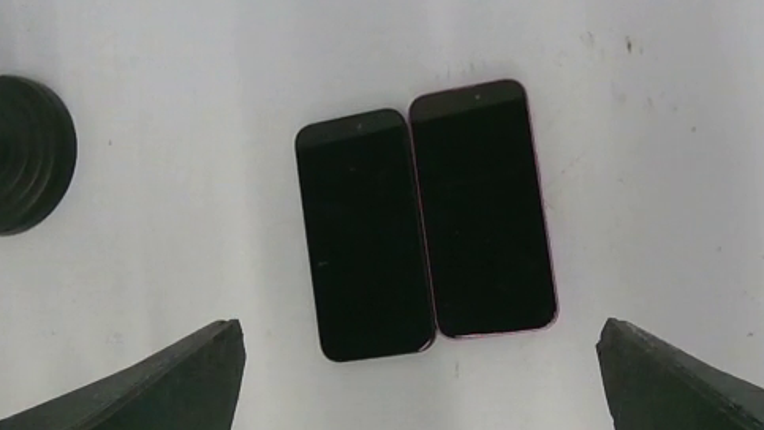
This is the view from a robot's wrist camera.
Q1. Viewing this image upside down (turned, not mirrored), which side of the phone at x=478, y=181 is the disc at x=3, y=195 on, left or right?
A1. Right.

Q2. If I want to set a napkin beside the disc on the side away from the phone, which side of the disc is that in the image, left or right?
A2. Left.

